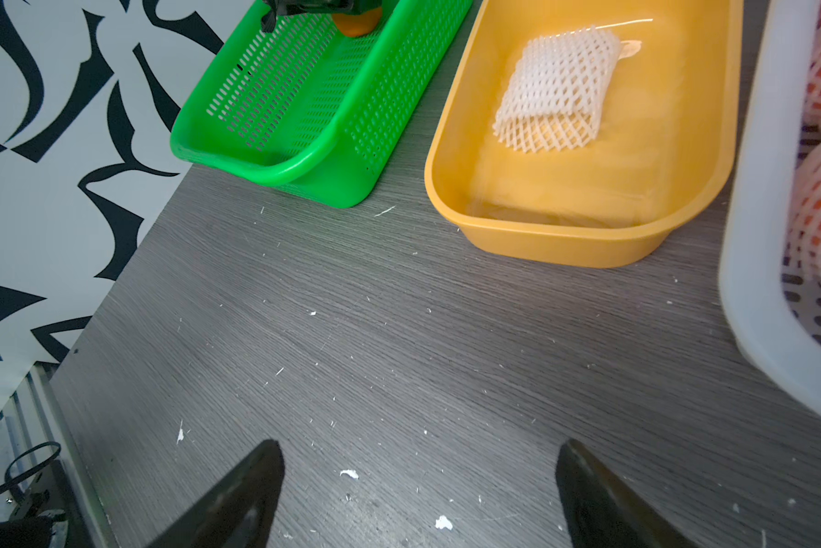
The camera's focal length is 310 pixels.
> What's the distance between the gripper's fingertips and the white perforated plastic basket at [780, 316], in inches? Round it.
4 in.
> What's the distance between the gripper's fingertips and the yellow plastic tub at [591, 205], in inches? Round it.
8 in.
